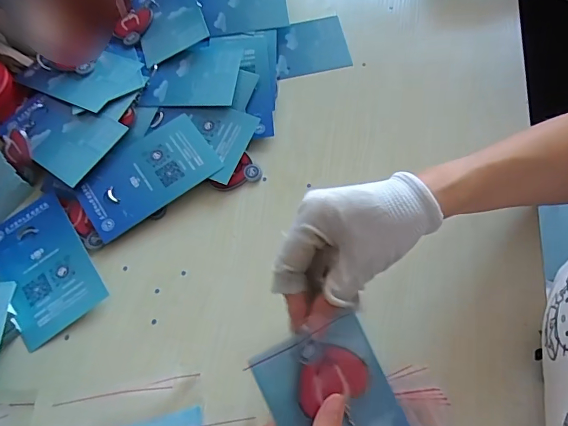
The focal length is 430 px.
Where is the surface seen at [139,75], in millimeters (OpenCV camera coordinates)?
(-160, -154, 498)

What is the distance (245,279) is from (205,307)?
42mm

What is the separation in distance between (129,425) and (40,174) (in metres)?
0.28

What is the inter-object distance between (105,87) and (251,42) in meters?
0.17

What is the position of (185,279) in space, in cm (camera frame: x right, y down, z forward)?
(-9.0, 6.1, 40.7)

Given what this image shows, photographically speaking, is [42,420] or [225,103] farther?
[225,103]

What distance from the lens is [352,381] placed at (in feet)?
0.94

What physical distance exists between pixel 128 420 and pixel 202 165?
23.4cm

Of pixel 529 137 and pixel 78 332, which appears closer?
pixel 529 137

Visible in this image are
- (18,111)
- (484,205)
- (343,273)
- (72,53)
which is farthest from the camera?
(72,53)

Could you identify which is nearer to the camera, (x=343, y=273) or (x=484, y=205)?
(x=343, y=273)

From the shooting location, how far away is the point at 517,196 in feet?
1.11

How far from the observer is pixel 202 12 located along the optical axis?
53.8 cm

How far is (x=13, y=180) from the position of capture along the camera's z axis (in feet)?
1.50

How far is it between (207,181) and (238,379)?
0.627ft

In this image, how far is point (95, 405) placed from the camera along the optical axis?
34.0 cm

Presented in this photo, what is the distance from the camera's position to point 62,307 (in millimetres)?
404

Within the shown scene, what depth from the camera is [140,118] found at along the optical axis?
0.48 meters

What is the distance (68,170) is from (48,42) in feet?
0.67

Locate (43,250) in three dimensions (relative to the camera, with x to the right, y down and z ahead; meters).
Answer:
(-0.226, 0.036, 0.429)

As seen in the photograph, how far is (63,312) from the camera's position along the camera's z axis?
40.2cm

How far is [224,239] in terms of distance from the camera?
0.42 m

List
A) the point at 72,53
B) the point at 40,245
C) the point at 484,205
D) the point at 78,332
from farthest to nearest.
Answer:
the point at 72,53 > the point at 40,245 > the point at 78,332 > the point at 484,205
